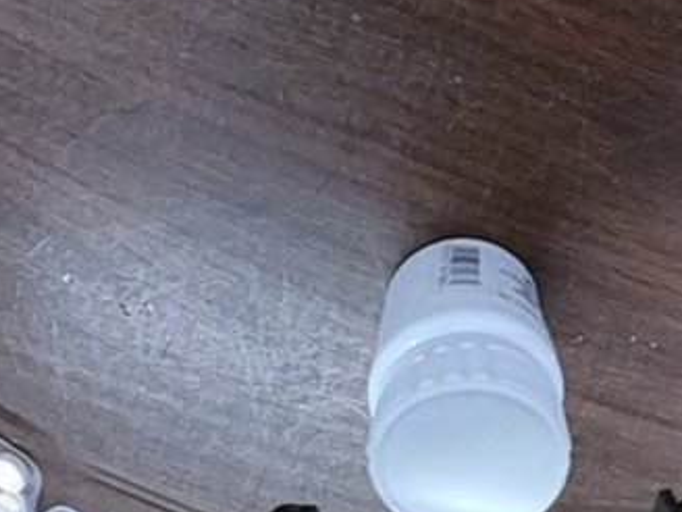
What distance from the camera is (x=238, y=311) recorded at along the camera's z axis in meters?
0.159

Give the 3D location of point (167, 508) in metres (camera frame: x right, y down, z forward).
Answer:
(-0.049, 0.069, 0.184)

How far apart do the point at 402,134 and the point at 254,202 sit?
0.114ft

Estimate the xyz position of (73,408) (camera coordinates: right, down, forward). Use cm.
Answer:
(-7.1, 4.1, 17.7)

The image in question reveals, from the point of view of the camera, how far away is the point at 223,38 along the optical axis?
0.138 meters

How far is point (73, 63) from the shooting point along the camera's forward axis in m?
0.145

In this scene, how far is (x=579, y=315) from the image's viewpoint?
148mm

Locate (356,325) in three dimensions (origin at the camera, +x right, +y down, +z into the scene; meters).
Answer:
(0.003, 0.015, 0.156)

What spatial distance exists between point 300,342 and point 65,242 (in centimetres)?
6.0

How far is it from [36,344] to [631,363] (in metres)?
0.145

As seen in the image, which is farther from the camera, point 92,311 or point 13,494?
point 13,494

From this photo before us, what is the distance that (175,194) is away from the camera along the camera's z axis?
0.497 ft

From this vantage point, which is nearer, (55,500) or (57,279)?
(57,279)

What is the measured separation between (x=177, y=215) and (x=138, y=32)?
0.040 metres

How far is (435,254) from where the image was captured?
13.9 centimetres

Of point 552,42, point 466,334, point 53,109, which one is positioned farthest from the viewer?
point 53,109

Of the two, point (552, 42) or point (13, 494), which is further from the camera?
point (13, 494)

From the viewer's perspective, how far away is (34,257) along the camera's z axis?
0.163m

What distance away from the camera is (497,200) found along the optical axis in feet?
0.465

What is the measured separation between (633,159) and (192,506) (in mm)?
141

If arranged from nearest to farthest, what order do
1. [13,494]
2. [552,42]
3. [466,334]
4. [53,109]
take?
1. [466,334]
2. [552,42]
3. [53,109]
4. [13,494]

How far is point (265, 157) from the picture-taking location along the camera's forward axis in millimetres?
146

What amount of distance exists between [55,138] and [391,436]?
0.103 m
